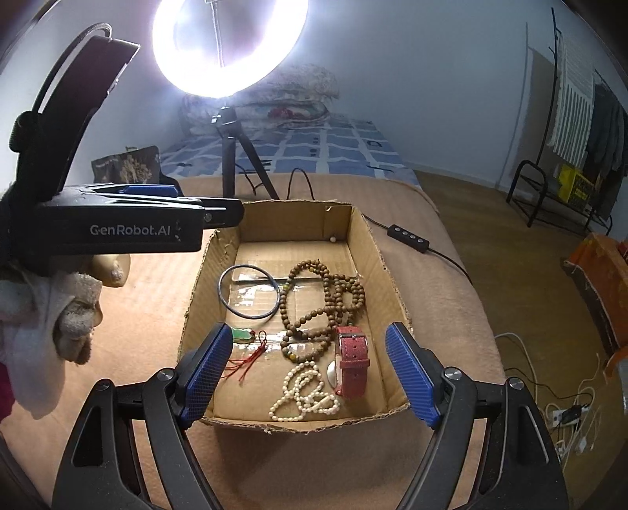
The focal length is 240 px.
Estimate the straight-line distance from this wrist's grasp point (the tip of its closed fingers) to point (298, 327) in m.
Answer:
0.104

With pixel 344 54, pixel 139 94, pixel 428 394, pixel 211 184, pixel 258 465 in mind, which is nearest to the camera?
pixel 428 394

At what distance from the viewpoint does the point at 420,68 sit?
102.9 cm

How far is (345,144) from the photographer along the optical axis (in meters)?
0.807

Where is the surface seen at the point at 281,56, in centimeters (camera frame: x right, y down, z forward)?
(-3.4, -25.2, 21.7)

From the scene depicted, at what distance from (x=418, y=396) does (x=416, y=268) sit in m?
0.272

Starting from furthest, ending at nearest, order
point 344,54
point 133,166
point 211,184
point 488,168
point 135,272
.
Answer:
point 488,168 > point 344,54 > point 211,184 > point 133,166 > point 135,272

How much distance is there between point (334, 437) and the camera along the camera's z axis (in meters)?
0.161

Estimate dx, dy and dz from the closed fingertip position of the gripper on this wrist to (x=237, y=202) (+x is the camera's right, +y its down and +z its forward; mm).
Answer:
(-47, -74, 19)

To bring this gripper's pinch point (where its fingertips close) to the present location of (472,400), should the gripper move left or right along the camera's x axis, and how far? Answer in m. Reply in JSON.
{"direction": "right", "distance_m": 0.049}

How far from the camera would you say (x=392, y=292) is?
0.206 metres

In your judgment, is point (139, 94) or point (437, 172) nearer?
point (139, 94)

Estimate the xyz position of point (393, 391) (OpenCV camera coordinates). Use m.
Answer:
(0.071, 0.110, 0.173)

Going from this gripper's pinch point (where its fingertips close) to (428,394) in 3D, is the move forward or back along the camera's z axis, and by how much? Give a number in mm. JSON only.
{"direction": "back", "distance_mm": 67}

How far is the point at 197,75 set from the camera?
250mm

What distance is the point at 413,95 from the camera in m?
1.171

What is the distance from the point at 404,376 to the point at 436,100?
5.665ft

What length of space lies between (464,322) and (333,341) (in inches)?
6.69

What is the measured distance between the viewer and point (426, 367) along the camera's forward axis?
0.073m

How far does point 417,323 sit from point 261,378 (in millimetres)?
177

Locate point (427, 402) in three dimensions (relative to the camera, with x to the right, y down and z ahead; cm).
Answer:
(3.8, 4.6, 6.1)

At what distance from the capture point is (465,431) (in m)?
0.041

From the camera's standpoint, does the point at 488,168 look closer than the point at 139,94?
No

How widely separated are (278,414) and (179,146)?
111.0 cm

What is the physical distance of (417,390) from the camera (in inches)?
2.71

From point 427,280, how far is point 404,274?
0.110 ft

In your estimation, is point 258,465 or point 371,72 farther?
point 371,72
